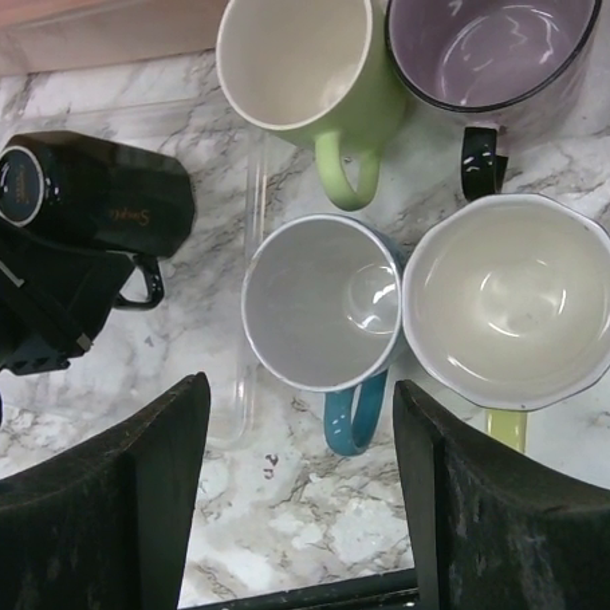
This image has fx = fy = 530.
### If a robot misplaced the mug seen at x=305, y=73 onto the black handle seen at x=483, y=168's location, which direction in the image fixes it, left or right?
left

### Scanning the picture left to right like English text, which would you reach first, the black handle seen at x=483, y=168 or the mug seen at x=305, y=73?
the mug

